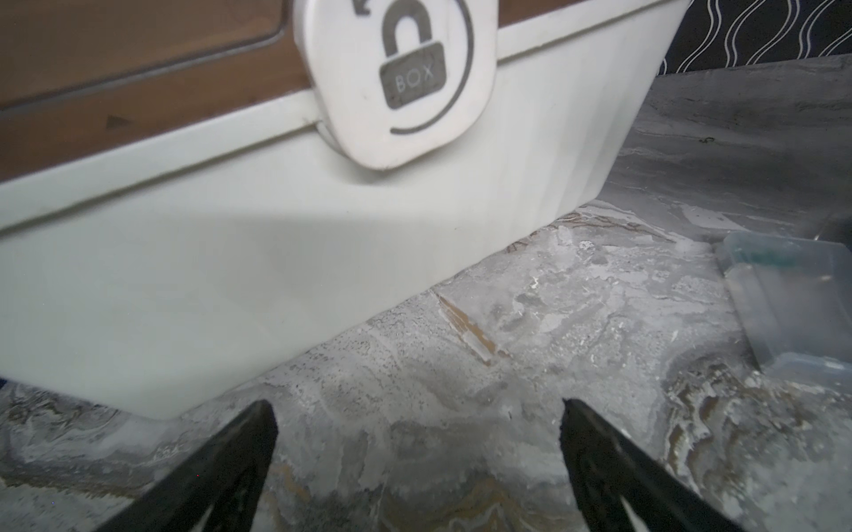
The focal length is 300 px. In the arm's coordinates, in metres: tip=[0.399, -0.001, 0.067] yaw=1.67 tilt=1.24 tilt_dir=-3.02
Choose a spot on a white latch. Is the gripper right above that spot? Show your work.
White latch: at (400, 60)
Spot straight below the gripper: (432, 462)
Offset right in the image ≈ 0.003 m
Offset up in the image ≈ 0.053 m
Image right, in the arm's axes = (cos(yaw), sin(yaw)) = (cos(1.67), sin(1.67)) = (-0.099, 0.995)
Image up, in the arm's axes = (-sin(yaw), cos(yaw)) = (-0.995, -0.099)
Move = offset right * image right + offset up * image up = 0.003 * (-0.099, 0.995) + 0.053 * (-0.995, -0.099) = (-0.053, -0.002) m
New position = tip + move = (0.399, -0.001) + (-0.053, -0.002) = (0.346, -0.003) m
Distance to move = sqrt((-0.053)^2 + (-0.002)^2) = 0.053 m
Lined up (within 0.02 m)? 0.053 >= 0.02, so no
